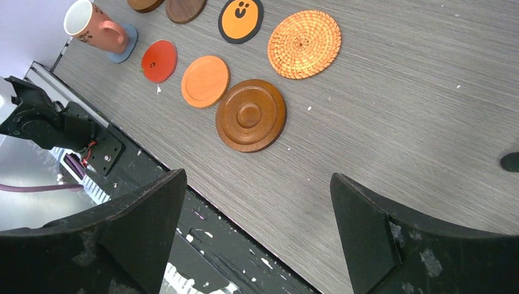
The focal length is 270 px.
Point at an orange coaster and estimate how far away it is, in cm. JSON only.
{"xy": [206, 79], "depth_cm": 43.1}
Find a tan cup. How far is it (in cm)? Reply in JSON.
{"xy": [89, 24], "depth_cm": 44.1}
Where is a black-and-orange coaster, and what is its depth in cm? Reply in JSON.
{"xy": [240, 19], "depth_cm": 43.2}
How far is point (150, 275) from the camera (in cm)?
10.5
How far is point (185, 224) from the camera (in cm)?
40.1
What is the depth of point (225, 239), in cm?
37.3
